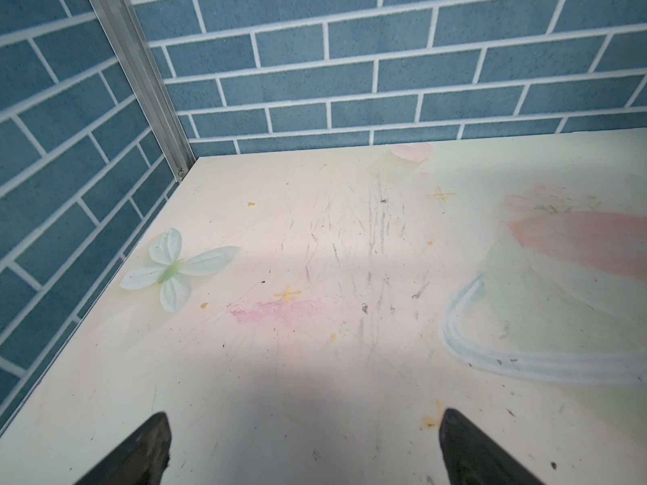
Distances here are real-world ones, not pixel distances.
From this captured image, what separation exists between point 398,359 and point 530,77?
36.8cm

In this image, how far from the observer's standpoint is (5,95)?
22.6cm

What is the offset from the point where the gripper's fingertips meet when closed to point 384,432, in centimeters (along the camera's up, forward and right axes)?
(-4.7, 6.3, 4.2)

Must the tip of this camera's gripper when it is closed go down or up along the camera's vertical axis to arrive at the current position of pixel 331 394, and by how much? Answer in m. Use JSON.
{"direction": "down", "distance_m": 0.035}

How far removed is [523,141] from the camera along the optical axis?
38.5cm

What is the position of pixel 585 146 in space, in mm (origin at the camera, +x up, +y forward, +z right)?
(108, 365, 319)

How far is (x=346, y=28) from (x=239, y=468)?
413 millimetres

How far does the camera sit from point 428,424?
0.156 metres

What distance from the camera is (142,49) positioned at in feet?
1.159

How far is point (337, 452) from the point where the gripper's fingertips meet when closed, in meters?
0.080

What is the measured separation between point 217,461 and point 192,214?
25.5 cm

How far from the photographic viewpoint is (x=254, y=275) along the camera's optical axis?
0.245 m

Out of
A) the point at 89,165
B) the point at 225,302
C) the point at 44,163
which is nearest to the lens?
the point at 225,302

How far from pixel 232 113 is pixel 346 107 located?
0.169 m

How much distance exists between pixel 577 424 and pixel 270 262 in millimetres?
229

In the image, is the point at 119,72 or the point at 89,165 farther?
the point at 119,72

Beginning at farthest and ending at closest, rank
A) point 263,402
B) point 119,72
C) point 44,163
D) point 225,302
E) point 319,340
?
point 119,72 → point 44,163 → point 225,302 → point 319,340 → point 263,402

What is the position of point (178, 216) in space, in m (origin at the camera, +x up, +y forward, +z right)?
(0.030, 0.325, -0.181)

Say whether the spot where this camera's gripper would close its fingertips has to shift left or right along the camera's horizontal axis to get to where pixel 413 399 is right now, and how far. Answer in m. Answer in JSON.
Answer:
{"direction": "right", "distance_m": 0.061}

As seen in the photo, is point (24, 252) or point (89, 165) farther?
point (89, 165)

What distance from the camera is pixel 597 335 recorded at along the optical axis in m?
0.190

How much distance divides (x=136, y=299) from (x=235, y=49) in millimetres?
313

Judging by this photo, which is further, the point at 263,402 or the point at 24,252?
the point at 24,252

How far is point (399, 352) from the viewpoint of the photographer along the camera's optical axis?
0.614ft

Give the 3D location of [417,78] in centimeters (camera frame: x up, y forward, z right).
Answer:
(19.2, 36.5, 11.6)

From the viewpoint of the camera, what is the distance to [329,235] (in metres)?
0.275

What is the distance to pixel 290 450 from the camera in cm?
15.0
